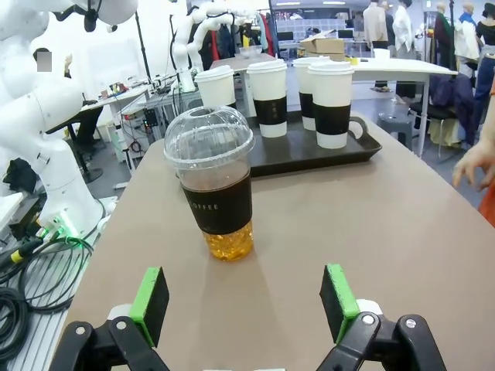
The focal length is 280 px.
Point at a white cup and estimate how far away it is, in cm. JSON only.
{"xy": [267, 75], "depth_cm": 55.0}
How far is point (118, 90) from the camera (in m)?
2.03
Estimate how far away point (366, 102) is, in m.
3.86
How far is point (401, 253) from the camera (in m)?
0.30
